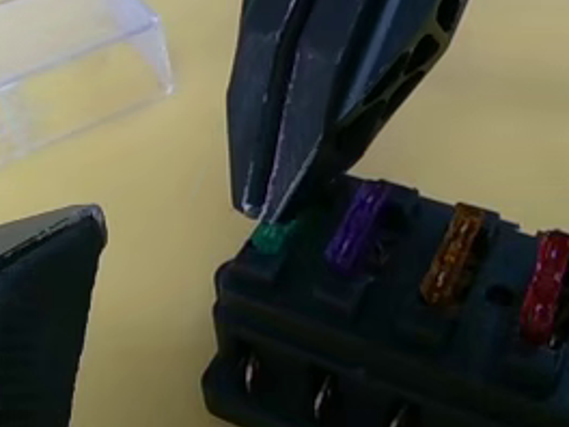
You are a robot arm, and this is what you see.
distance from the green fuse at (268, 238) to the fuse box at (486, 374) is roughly 4.3 cm
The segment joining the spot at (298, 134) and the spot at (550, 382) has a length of 5.6 cm.
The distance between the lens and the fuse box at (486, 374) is 13.6 cm.
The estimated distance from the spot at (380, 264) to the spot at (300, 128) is 2.8 cm.
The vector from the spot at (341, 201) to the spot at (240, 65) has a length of 3.1 cm.
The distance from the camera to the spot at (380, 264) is 14.9 cm.
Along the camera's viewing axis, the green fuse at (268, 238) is 14.9 cm out.
